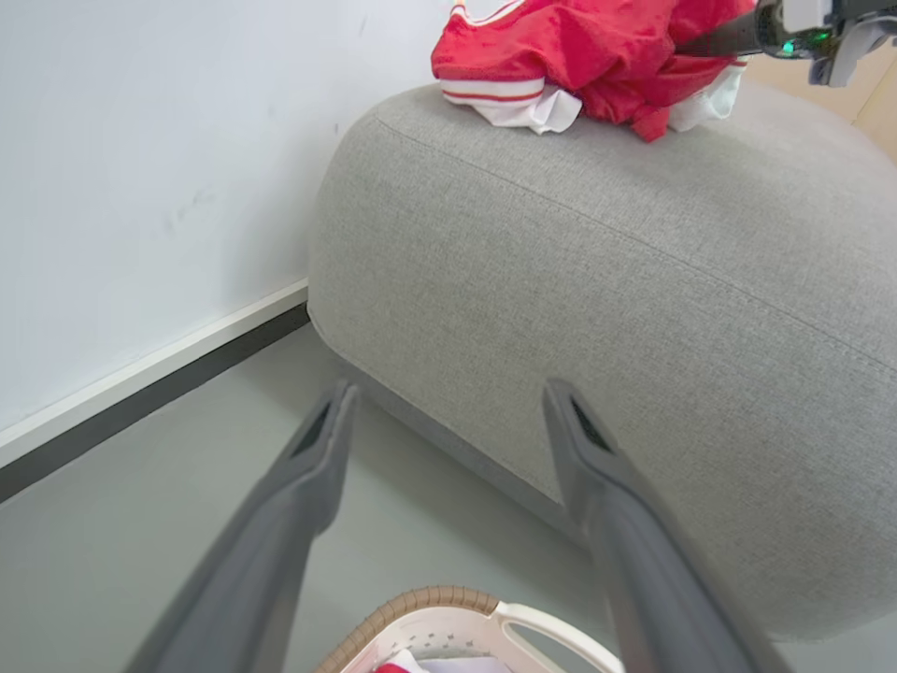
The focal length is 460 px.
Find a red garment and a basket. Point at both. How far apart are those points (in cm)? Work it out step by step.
Red garment: pixel (593, 45), depth ≈ 30.6 cm
Basket: pixel (444, 622), depth ≈ 28.2 cm
Difference in the image plane ≈ 39.4 cm
Depth difference = 30.6 - 28.2 = 2.4 cm
Straight-line distance = √(difference in the image plane² + depth difference²) = √(39.4² + 2.4²) = 39.5 cm
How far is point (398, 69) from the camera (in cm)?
54.9
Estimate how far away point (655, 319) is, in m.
0.28
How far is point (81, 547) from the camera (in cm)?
37.7
